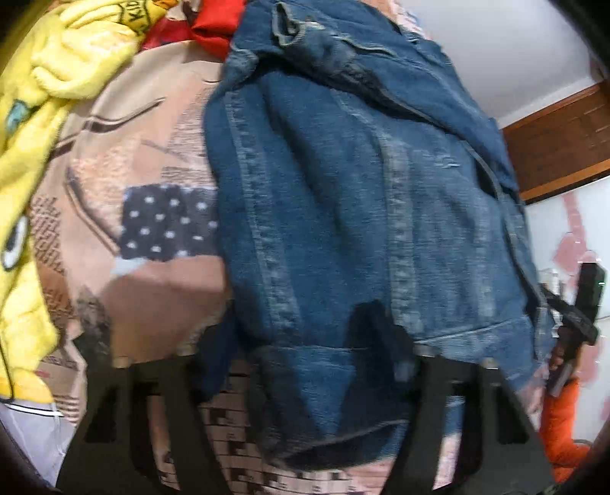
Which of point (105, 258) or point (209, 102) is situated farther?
point (209, 102)

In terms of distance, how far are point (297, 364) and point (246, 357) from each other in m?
0.03

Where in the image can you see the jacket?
(343,213)

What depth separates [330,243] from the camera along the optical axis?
114mm

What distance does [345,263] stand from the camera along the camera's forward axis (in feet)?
0.36

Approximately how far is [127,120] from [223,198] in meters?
0.10

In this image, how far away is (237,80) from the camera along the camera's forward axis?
0.14 meters

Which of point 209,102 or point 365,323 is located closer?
point 365,323

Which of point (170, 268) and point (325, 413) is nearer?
point (325, 413)

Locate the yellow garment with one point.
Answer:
[46,114]

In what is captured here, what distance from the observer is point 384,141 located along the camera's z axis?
0.12 meters

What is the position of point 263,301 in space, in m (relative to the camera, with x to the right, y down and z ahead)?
(-0.019, 0.025, 0.103)

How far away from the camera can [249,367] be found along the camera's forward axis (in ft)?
0.33

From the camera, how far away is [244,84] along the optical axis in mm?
143

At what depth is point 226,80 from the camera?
5.40 inches

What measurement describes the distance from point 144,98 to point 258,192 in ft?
0.41

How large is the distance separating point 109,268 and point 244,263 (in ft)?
0.25

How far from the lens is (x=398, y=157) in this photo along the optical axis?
0.400 feet

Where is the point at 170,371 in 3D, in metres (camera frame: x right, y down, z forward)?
(-0.046, 0.043, 0.061)
